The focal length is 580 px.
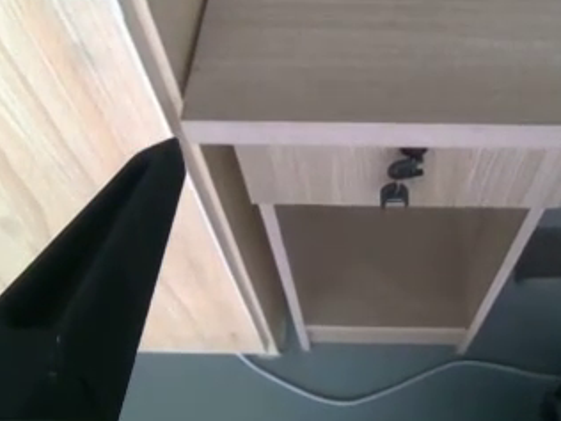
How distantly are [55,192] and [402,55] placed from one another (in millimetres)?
336

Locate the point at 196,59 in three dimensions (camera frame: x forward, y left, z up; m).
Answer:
(0.463, 0.064, 0.117)

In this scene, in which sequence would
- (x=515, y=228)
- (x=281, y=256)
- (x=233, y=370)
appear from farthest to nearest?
(x=233, y=370), (x=281, y=256), (x=515, y=228)

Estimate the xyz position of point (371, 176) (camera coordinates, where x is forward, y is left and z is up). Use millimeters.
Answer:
(487, -77, 27)

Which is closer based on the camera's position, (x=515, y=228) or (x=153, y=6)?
(x=153, y=6)

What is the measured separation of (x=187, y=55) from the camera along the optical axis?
1.513 feet

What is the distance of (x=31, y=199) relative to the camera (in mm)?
579

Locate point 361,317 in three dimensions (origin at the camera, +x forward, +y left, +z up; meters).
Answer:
(0.966, -0.134, -0.175)

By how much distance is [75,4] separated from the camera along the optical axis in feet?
1.178

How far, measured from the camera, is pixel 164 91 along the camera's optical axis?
43.5 centimetres

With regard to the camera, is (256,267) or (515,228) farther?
(256,267)

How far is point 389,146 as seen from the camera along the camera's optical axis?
434 mm

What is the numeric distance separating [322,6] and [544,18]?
0.185m

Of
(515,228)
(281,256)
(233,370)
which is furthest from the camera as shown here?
(233,370)

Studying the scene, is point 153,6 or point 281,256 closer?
point 153,6

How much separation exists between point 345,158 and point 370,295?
55.4 centimetres

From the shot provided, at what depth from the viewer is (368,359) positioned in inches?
41.42

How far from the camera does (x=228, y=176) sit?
58.7 centimetres

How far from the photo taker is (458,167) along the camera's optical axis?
18.79 inches

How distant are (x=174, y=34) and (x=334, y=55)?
4.74 inches

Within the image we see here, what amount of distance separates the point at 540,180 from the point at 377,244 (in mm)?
549

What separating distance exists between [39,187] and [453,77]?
14.79 inches

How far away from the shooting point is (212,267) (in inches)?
27.39
